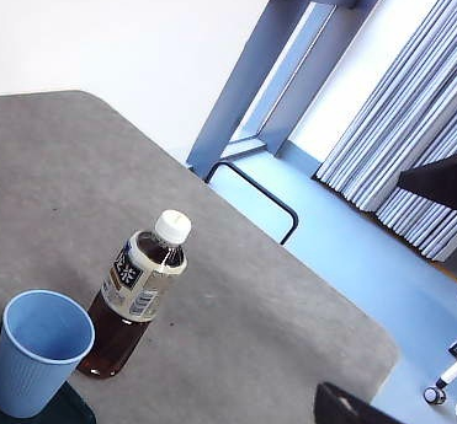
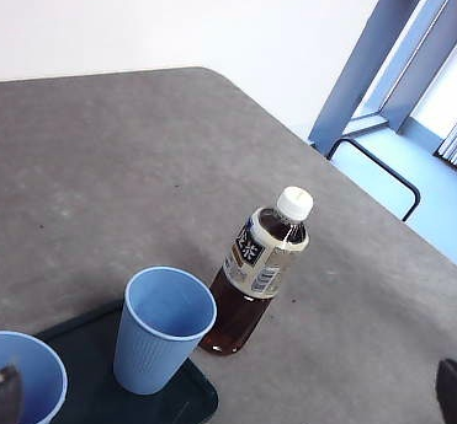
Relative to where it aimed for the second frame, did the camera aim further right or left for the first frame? right
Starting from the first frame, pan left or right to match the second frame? left
